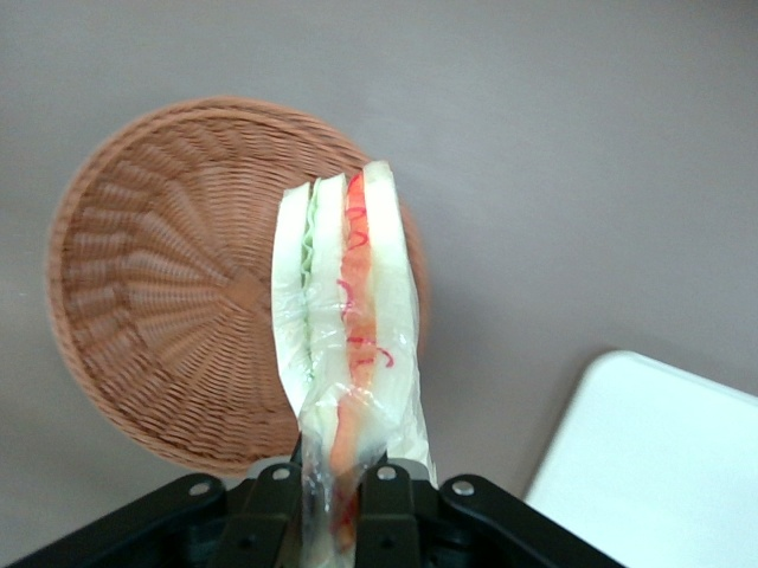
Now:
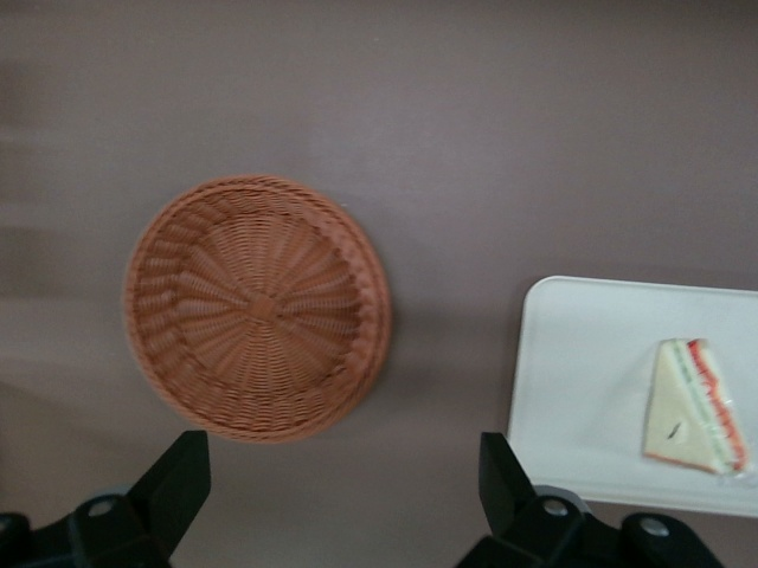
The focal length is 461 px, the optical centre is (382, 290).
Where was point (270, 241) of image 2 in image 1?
hidden
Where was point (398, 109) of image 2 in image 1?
[502, 79]
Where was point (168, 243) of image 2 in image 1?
[138, 168]
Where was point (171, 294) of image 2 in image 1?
[125, 237]
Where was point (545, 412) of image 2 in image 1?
[564, 512]
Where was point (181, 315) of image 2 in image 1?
[132, 269]
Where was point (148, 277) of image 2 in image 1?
[97, 207]
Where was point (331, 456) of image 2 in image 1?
hidden
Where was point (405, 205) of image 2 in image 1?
[473, 209]
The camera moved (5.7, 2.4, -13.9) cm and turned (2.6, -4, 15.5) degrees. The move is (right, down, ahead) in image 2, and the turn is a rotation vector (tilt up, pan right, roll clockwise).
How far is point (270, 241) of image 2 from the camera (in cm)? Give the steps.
In image 1: hidden, so can't triangulate
Depth ≈ 51.9 cm
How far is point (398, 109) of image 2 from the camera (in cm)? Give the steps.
In image 1: (502, 79)
Lens distortion: small
With the camera's turn undone = (502, 79) rotated by (-2.6, 4, -15.5) degrees = (475, 72)
Parallax in x = 475 - 398 = 77 px
Pixels from centre = 475 - 382 = 93 px
Depth = (focal length · move right - pixels from centre · move ahead) / parallax = (461 · 5.7 - 93 · (-13.9)) / 77 = (2627.7 - (-1292.7)) / 77 = 3920.4 / 77 = 50.9 cm
